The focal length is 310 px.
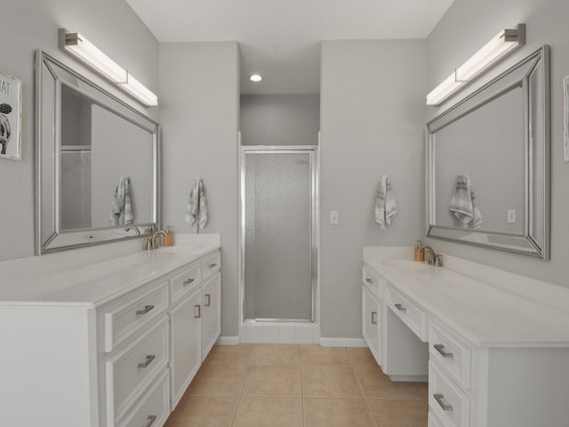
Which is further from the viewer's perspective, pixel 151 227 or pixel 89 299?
pixel 151 227

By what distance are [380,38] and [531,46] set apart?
147 cm

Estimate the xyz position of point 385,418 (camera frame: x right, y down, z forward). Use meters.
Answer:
(0.60, 1.22, 1.82)

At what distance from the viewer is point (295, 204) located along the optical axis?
3062mm

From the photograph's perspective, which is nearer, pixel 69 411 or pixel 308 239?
pixel 69 411

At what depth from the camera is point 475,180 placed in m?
1.90

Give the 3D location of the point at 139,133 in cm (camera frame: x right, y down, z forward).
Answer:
(-114, -63, 243)

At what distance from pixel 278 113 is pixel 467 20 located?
2.27 m

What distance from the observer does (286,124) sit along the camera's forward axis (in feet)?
12.8

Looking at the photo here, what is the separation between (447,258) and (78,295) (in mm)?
2202

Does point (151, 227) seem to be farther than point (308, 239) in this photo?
No

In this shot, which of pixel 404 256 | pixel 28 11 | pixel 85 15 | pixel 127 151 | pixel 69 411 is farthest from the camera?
pixel 404 256

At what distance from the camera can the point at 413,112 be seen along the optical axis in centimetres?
269

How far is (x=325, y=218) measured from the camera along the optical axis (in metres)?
2.72

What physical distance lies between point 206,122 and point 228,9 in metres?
0.89

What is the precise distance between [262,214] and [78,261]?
1.66m

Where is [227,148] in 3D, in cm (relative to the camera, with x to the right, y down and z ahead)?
(-51, -58, 277)

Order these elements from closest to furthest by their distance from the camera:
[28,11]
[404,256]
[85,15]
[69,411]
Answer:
[69,411]
[28,11]
[85,15]
[404,256]

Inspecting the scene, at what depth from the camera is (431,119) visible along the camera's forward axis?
2540 millimetres

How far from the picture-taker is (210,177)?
2.77 m

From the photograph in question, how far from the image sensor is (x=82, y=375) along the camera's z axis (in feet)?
3.49

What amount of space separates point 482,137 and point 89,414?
234 centimetres

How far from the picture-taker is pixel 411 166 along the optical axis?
2.68 metres
